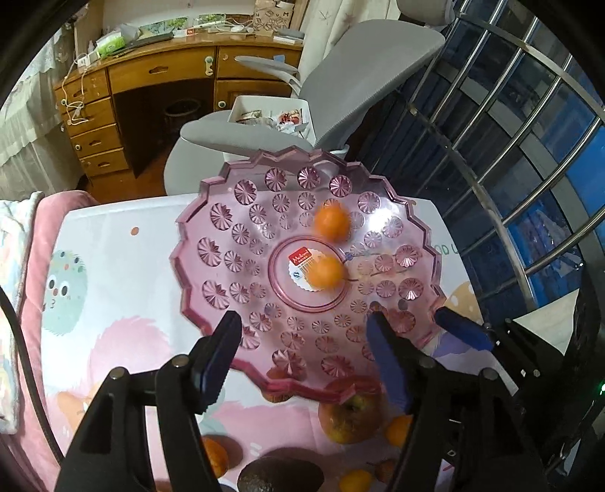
1. Say the depth of point column 486, row 337.
[A] 24 centimetres
[B] 13 centimetres
B
2. Say the depth of point column 478, row 214.
[A] 140 centimetres
[B] 93 centimetres
[C] 41 centimetres
[D] 62 centimetres
C
3. Say the depth of point column 264, row 158.
[A] 8 centimetres
[B] 14 centimetres
[C] 25 centimetres
C
4. Say the depth of the apple seen at column 350, row 416.
[A] 16 centimetres
[B] 23 centimetres
[C] 33 centimetres
A
5. Say the depth of the grey chair seen at column 340, row 87.
[A] 72 centimetres
[B] 43 centimetres
B
6. Say the depth of point column 199, row 248.
[A] 19 centimetres
[B] 30 centimetres
[C] 47 centimetres
[D] 72 centimetres
A
